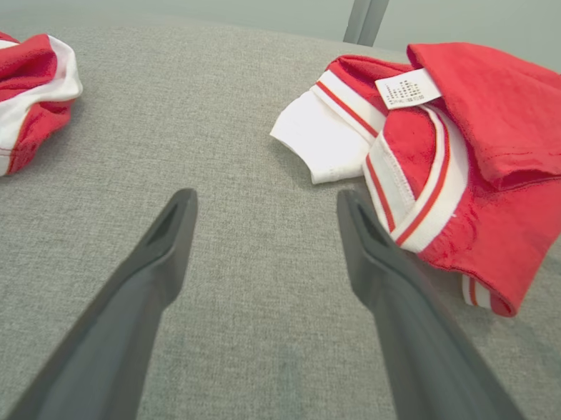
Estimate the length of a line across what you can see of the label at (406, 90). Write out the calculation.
Actual size ≈ 3.2 cm
Opposite edges: (382, 97), (433, 83)
Size in the image = √((433 - 382)² + (97 - 83)²) = 53 px
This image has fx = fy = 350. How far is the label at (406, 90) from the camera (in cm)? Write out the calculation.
Depth = focal length · actual size / size in the image = 350 · 3.2 / 53 = 21.1 cm
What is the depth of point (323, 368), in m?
0.148
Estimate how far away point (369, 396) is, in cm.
14.3
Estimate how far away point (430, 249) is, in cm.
16.8
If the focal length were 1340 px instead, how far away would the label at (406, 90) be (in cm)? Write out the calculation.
Depth = focal length · actual size / size in the image = 1340 · 3.2 / 53 = 80.9 cm
